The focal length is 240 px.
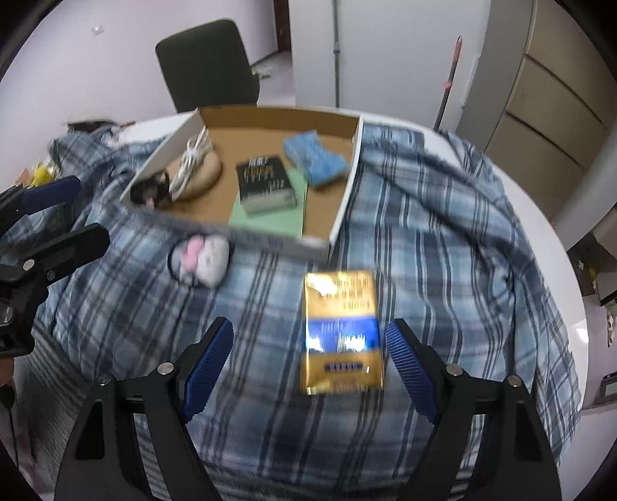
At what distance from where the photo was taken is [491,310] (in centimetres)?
16.0

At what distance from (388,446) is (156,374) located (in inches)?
6.51

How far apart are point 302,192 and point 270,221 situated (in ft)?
0.162

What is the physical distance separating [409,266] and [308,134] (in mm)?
180

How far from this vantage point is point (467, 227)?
188 mm

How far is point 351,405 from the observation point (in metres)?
0.146

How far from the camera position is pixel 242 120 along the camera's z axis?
0.286 meters

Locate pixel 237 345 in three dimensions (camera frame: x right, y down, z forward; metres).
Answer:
(-0.055, 0.069, 0.172)

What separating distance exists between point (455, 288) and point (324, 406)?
15.4 centimetres

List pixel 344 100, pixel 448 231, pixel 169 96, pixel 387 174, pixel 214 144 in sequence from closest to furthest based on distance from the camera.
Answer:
pixel 448 231 < pixel 387 174 < pixel 214 144 < pixel 344 100 < pixel 169 96

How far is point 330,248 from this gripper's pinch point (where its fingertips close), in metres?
0.064

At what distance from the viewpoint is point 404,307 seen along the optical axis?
175 mm

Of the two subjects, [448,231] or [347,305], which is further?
[448,231]

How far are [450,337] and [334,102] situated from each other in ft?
4.542

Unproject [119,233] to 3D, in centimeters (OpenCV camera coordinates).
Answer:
(-23.9, -3.0, 23.2)

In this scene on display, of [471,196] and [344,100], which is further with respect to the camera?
[344,100]

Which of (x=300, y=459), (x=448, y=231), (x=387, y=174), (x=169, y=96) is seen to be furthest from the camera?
(x=169, y=96)

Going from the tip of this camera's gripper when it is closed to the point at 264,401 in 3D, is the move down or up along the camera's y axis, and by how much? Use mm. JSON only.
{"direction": "down", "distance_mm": 70}

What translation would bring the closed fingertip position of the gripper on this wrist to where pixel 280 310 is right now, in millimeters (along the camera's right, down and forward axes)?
(-22, 6, 57)

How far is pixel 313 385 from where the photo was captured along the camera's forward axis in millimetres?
143

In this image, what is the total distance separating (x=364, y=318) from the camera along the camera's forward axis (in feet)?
0.527

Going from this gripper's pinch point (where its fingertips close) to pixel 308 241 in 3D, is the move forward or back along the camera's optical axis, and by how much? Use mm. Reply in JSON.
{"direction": "forward", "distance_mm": 42}

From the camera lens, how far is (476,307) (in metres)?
0.173

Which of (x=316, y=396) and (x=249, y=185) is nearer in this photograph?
(x=316, y=396)

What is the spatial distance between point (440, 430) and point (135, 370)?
9.06 inches

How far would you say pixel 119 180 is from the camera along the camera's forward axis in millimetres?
244

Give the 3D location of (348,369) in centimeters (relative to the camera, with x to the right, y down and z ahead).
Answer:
(2.8, 7.5, 14.5)
